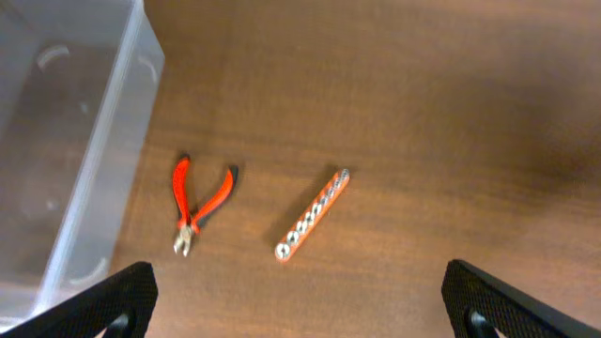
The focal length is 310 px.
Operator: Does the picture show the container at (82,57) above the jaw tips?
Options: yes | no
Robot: yes
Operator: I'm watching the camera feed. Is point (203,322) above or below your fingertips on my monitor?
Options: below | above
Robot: below
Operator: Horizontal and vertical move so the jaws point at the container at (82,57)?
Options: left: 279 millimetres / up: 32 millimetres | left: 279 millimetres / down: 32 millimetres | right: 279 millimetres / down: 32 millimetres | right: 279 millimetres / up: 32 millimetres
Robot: left: 279 millimetres / up: 32 millimetres
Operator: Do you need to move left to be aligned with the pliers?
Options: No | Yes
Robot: Yes
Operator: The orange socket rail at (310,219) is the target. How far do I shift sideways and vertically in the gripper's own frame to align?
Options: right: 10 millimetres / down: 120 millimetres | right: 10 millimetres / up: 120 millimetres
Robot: right: 10 millimetres / down: 120 millimetres
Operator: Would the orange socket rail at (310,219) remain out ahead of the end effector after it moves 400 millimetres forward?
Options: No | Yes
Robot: No
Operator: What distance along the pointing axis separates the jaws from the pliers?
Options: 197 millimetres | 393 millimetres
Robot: 197 millimetres
